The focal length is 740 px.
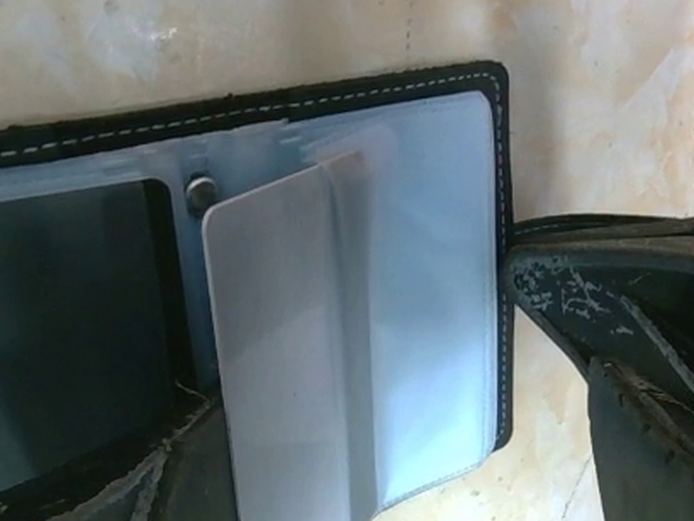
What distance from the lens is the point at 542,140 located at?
187mm

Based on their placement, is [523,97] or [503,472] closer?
[523,97]

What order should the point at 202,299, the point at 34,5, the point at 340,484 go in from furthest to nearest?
the point at 340,484, the point at 202,299, the point at 34,5

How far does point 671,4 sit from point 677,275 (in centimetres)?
10.2

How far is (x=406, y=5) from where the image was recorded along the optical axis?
0.510 feet

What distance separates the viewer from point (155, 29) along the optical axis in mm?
130

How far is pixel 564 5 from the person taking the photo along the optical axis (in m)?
0.180

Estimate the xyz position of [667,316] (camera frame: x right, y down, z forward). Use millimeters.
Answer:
(67, 12, 146)

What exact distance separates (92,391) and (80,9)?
6.4cm

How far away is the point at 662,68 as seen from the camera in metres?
0.207

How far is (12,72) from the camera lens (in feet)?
0.395

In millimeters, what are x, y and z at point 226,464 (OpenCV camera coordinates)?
(-19, 32, 119)

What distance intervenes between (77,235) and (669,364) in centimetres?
11.6

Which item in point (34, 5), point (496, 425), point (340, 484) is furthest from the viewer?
point (496, 425)

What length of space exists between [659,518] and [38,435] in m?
0.102

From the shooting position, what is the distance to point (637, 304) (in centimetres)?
14.9

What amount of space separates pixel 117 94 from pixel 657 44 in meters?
0.151

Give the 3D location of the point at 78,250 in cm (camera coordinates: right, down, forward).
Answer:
(-4.4, -0.2, 12.7)

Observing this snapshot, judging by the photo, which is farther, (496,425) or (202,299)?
(496,425)

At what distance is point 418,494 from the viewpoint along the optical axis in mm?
193

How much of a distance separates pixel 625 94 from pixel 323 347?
11.7cm

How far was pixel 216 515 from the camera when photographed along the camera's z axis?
11.2 centimetres

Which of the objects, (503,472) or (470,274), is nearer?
(470,274)
